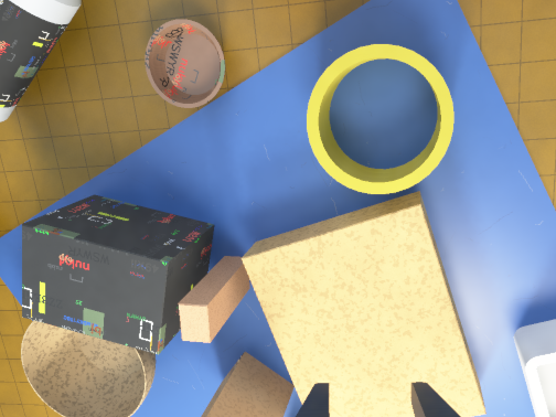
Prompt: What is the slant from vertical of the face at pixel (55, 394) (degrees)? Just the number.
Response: 7

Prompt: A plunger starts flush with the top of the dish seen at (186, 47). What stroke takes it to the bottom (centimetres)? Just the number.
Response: 1.4

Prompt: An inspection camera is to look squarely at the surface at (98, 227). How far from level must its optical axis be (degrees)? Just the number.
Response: 0

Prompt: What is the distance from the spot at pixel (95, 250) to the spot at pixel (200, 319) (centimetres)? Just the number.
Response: 8.3

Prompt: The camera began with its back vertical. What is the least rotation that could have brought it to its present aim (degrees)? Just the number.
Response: 70

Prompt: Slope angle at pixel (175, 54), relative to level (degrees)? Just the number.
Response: 0

